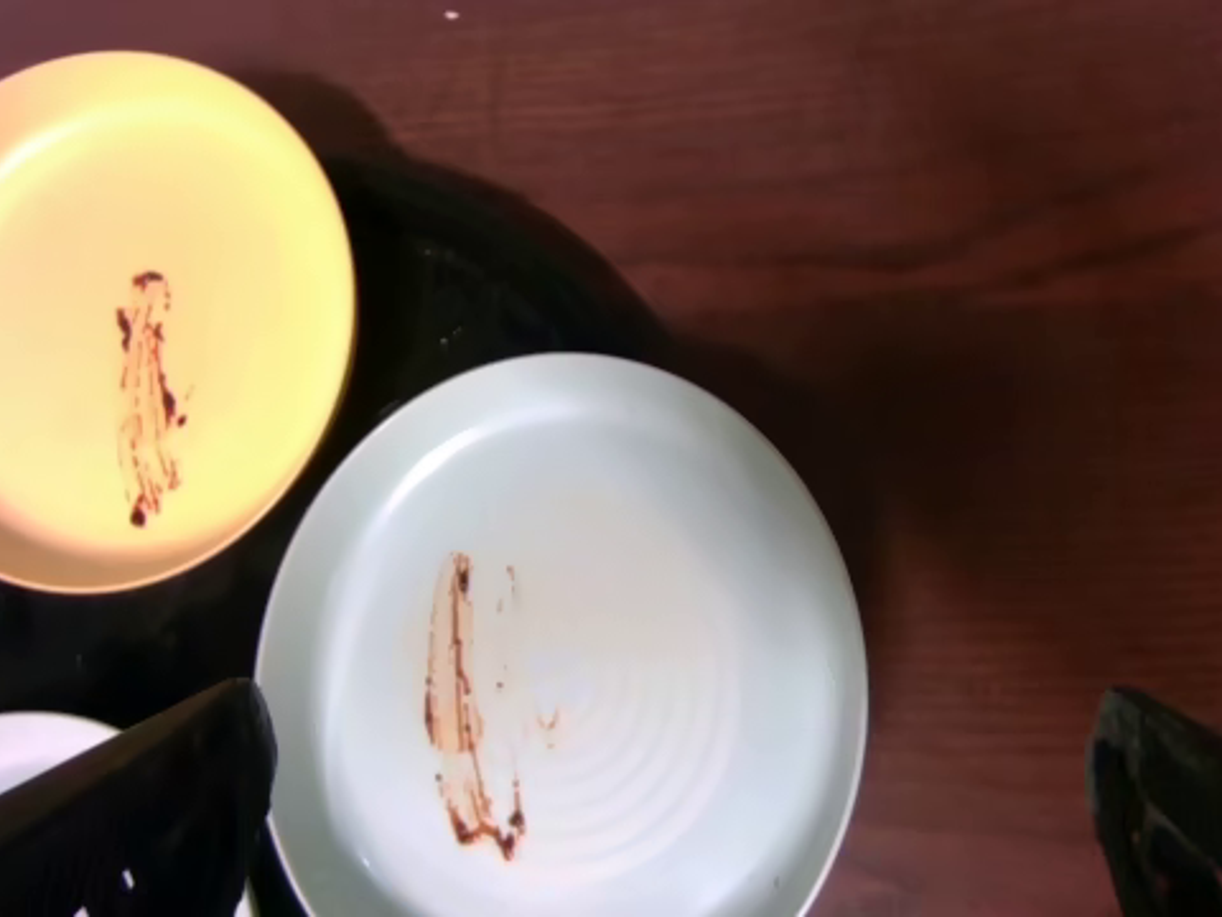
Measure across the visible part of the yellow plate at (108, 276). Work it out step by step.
Real size ≈ 18.9 cm
Edges: (108, 54), (108, 589)
Size in the image = 589 - 54 = 535 px
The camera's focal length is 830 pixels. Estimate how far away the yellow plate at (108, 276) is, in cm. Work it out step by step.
Depth = focal length × real size / size in the image = 830 × 18.9 / 535 = 29.3 cm
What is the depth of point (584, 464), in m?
0.261
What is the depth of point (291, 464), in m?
0.277
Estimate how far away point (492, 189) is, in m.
0.314
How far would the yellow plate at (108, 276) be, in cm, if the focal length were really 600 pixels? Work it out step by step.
Depth = focal length × real size / size in the image = 600 × 18.9 / 535 = 21.2 cm
